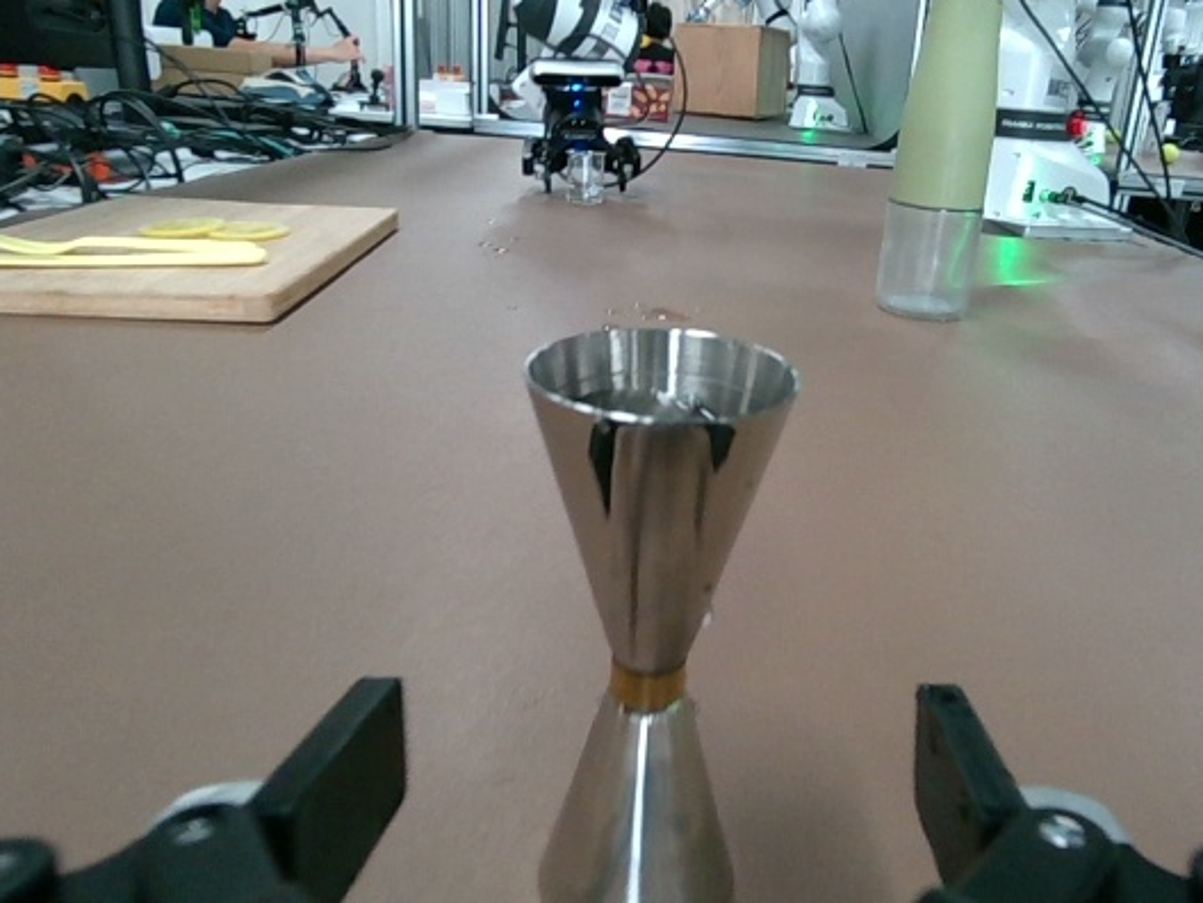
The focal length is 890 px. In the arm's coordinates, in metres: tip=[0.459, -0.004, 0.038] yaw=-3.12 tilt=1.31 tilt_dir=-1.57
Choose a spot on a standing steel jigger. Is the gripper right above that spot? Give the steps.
Standing steel jigger: pixel (655, 596)
Where the gripper would land: (663, 698)
Error right in the picture ≈ -0.003 m
Error up in the picture ≈ 0.001 m
Picture right, in the arm's axes = (cos(yaw), sin(yaw)) = (cos(-3.12), sin(-3.12)) = (-1.000, -0.022)
Picture up, in the arm's axes = (-sin(yaw), cos(yaw)) = (0.022, -1.000)
Move = error right × picture right + error up × picture up = -0.003 × (-1.000, -0.022) + 0.001 × (0.022, -1.000) = (0.003, -0.001) m
Target = tip + move = (0.459, -0.004) + (0.003, -0.001) = (0.462, -0.005) m
Distance to move = √(0.003² + (-0.001)²) = 0.003 m
Lined up (within 0.02 m)? 0.003 < 0.02, so yes
